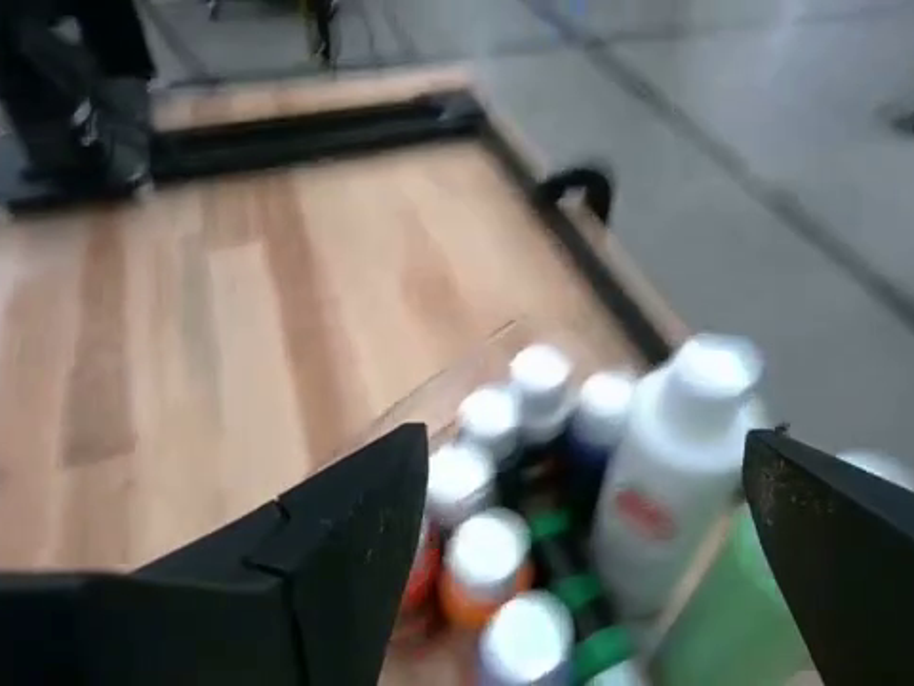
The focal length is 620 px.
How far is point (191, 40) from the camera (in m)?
2.925
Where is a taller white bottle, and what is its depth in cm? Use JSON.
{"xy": [676, 460], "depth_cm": 22.0}
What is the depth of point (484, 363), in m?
0.437
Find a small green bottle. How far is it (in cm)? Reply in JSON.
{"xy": [732, 645], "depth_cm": 22.0}
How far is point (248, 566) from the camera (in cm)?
6.1
